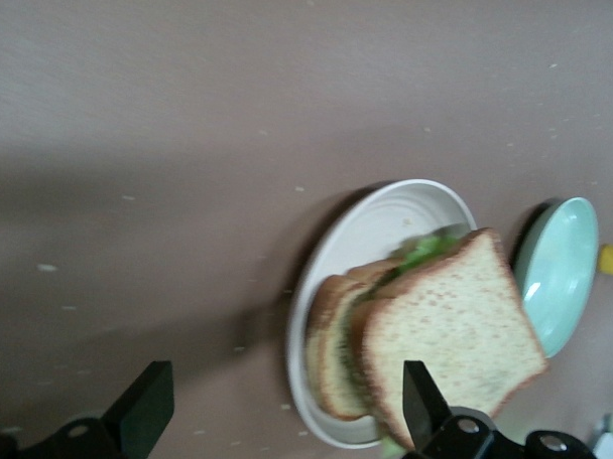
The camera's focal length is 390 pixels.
To center the plate at (407, 209) on the tool axis, the gripper moves 82 millimeters right and 59 millimeters up.
The approach depth from the fingertips to the plate at (407, 209) is about 141 millimeters.
Looking down the gripper's axis, the fingertips are behind the toasted slice at (455, 317) by 106 millimeters.
To center on the toasted slice at (455, 317), the arm must translate right.
